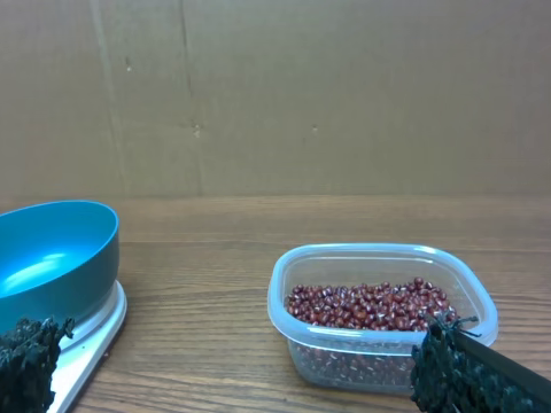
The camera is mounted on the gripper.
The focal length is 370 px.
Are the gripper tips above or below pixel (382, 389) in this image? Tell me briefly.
In the image, the gripper tips are above pixel (382, 389).
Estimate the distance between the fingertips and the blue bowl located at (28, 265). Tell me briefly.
0.381 m in a straight line.
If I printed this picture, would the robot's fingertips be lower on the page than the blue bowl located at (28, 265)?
Yes.
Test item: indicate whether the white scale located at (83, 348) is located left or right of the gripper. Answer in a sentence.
That's left.
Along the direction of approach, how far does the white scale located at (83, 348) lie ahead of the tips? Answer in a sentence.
The white scale located at (83, 348) is 0.167 m ahead.
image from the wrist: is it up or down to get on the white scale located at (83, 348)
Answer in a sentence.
It's down.
